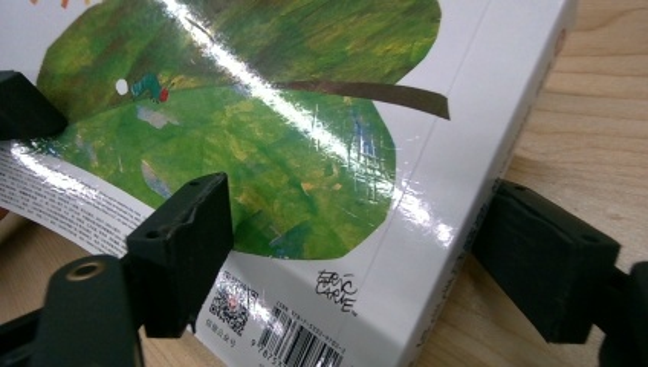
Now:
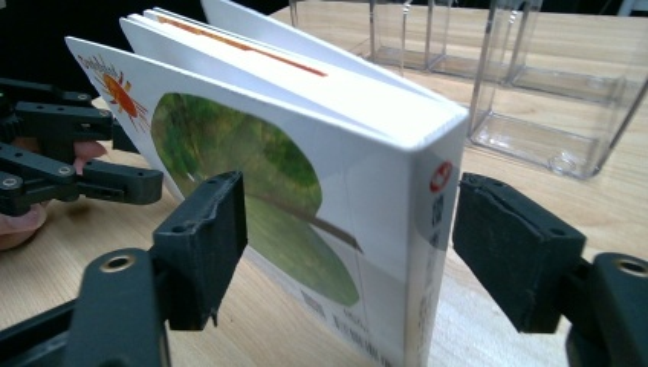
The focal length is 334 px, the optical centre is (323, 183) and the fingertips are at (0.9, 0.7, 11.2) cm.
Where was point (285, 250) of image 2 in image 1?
[268, 176]
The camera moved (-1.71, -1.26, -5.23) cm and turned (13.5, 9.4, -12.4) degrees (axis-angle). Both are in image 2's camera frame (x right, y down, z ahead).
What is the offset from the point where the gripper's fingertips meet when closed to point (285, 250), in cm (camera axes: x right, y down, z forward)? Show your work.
Same point in image 1: (268, 176)
Lens distortion: small
Without the rotation = (268, 176) rotated by (-13.5, -9.4, 12.4) degrees = (202, 238)
Parallax in x = 202 - 285 = -83 px
Pixels from centre = 202 - 323 = -121 px
Depth = (focal length * move right - pixels from centre * move ahead) / parallax = (334 * (-1.71) - (-121) * (-5.23)) / (-83) = (-571.14 - 632.83) / (-83) = -1203.97 / (-83) = 14.5 cm
Right of the camera = (x - centre x) * depth / focal length = (285 - 323) * 14.5 / 334 = -1.6 cm
Down from the camera = (y - centre y) * depth / focal length = (250 - 183) * 14.5 / 334 = 2.9 cm
From the fingertips = (right, down, depth) - fingertips = (-1.6, 2.9, 14.5) - (0.9, 0.7, 11.2) = (-2.5, 2.2, 3.3) cm
Between the fingers? no
